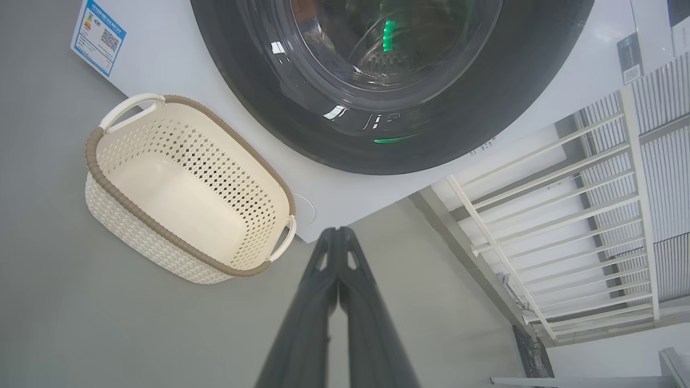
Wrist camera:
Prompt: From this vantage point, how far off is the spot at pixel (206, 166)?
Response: 0.50 metres from the camera.

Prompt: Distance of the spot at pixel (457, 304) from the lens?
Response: Somewhere near 1.30 metres.

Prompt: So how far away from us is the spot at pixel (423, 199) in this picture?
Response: 1.42 metres.

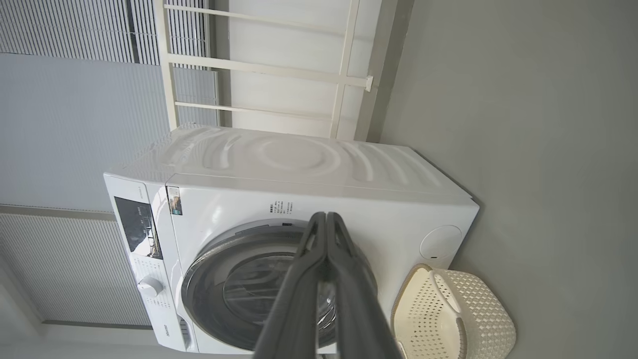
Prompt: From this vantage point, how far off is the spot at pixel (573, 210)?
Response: 0.36 metres from the camera.

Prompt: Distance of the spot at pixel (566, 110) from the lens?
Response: Somewhere near 0.38 metres.

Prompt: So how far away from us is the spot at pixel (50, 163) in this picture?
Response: 1.24 metres.

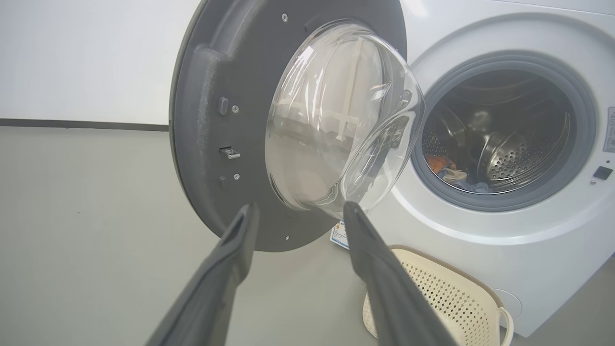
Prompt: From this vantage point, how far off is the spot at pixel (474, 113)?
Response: 0.49 metres from the camera.

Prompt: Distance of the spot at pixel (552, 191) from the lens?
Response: Somewhere near 0.43 metres.

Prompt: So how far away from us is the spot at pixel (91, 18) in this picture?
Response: 1.04 metres.

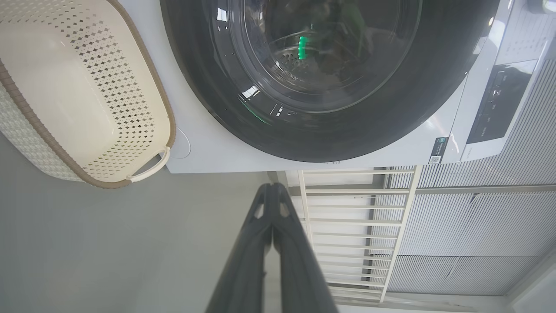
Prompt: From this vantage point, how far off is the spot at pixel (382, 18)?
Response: 0.32 metres from the camera.

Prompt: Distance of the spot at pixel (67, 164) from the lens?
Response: Somewhere near 0.26 metres.

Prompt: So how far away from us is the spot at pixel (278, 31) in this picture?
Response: 0.37 metres.

